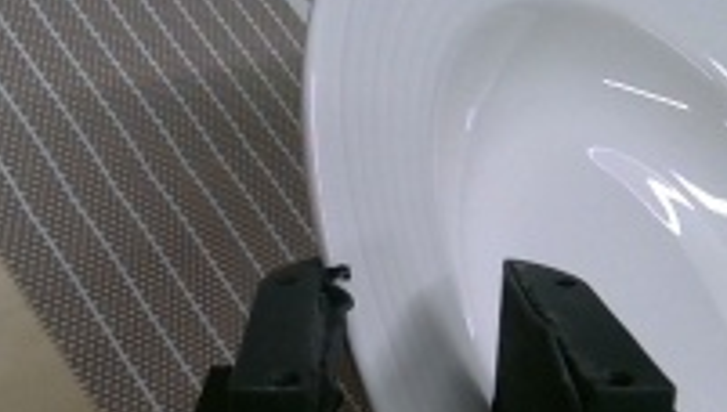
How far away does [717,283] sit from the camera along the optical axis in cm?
21.3

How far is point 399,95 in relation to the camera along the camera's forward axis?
13.2 centimetres

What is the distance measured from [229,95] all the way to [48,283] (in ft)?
0.321

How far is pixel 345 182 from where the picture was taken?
10.7cm

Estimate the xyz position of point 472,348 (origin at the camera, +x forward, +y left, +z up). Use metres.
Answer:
(0.116, -0.016, -0.021)

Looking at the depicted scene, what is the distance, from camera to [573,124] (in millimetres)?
200

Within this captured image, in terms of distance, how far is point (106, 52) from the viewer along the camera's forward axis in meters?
0.244

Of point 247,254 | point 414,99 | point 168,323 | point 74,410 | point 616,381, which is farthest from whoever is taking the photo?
point 247,254

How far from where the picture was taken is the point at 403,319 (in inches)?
4.12

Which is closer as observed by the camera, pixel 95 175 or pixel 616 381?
pixel 616 381

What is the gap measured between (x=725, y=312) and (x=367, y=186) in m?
0.141

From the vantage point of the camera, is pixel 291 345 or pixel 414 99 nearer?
pixel 291 345

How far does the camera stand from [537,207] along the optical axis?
0.607 feet

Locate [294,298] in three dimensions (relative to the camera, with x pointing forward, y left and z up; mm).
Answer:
(93, 8, -11)

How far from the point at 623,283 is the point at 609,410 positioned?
129mm

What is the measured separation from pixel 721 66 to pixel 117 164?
168mm

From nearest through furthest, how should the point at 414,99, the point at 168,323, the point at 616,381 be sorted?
the point at 616,381
the point at 414,99
the point at 168,323

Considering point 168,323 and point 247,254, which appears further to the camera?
point 247,254

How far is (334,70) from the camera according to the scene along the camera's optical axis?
0.115m

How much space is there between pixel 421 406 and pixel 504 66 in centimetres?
10.4

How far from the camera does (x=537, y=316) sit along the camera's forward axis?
91 mm

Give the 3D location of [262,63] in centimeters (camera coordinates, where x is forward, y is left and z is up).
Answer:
(28.3, 3.6, 5.0)

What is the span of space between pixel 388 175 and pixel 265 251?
0.120m
